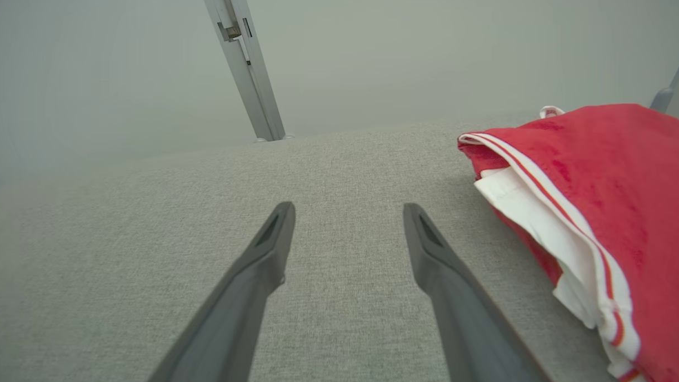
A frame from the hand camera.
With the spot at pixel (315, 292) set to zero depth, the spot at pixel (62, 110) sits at 17.6 inches.
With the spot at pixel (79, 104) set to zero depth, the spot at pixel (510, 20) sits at -3.9 inches.
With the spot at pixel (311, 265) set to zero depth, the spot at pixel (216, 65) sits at 15.2 inches.
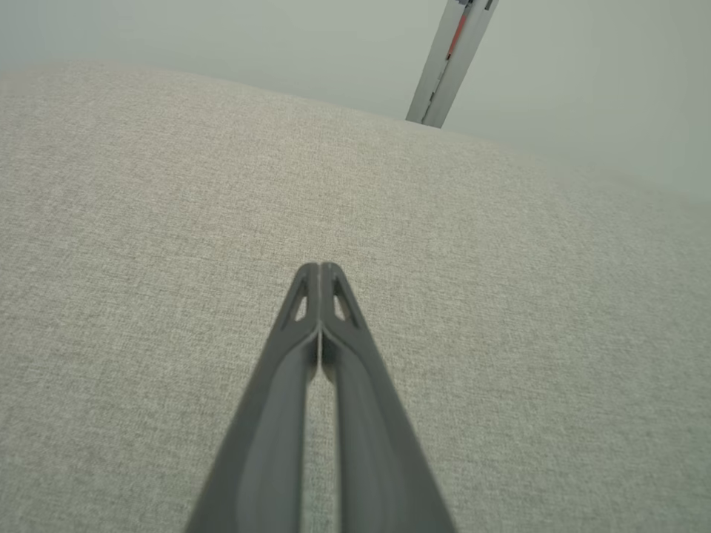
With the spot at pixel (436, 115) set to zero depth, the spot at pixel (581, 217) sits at -14.7 inches.
